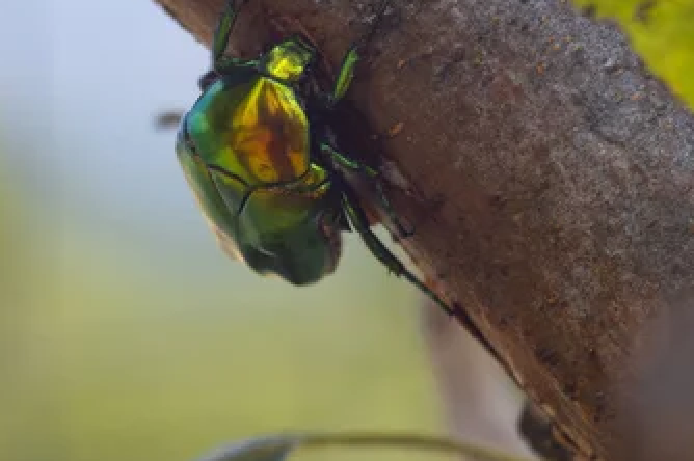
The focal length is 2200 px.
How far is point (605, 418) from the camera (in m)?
0.168
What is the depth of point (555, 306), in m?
0.167
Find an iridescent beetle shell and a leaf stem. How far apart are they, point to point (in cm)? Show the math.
Iridescent beetle shell: at (262, 169), depth ≈ 21.6 cm
Leaf stem: at (431, 445), depth ≈ 21.1 cm
Gap in the image plane ≈ 3.1 cm
Depth gap = 21.6 − 21.1 = 0.5 cm
Straight-line distance = √(gap in the image plane² + depth gap²) = √(3.1² + 0.5²) = 3.1 cm
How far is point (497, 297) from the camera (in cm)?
17.0
